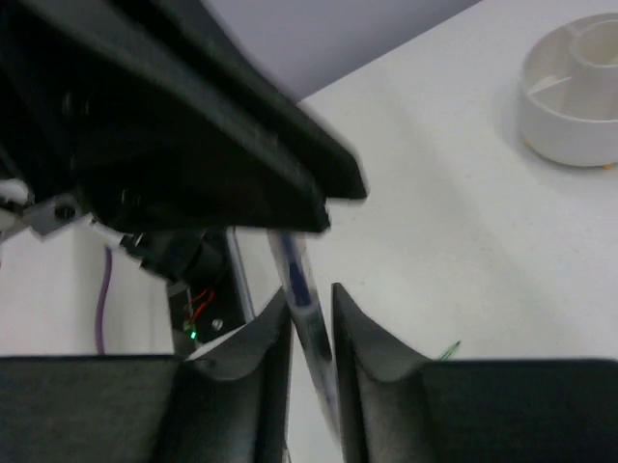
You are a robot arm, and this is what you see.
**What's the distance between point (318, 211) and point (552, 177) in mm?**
around 457 mm

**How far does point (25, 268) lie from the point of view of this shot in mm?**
around 708 mm

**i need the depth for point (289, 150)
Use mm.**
around 89 mm

